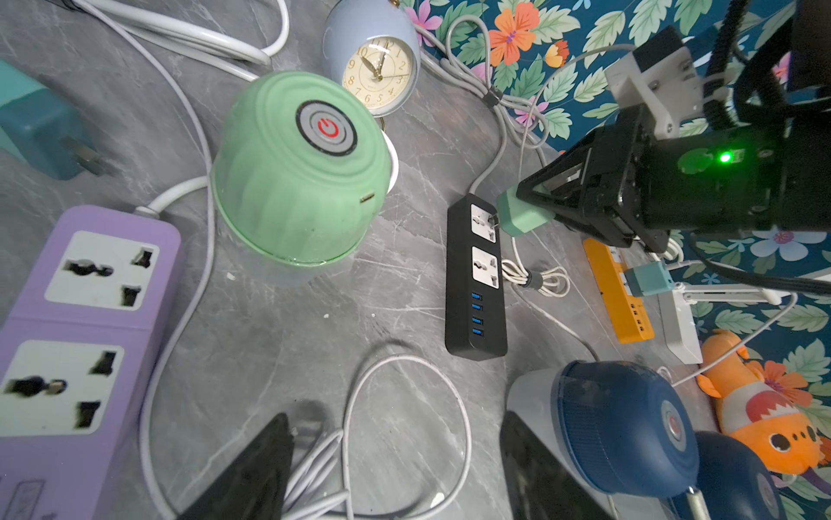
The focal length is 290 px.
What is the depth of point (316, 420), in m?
0.192
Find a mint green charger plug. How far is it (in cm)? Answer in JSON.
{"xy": [522, 217], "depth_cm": 26.7}
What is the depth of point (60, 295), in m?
0.130
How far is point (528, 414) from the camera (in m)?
0.254
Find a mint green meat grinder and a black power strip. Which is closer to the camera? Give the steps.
Mint green meat grinder: pixel (297, 180), depth ~ 12.1 cm
Black power strip: pixel (477, 289), depth ~ 27.2 cm
Comparison: 12.1 < 27.2
Closer to the camera: mint green meat grinder
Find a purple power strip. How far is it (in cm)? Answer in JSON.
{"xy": [81, 336], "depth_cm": 12.9}
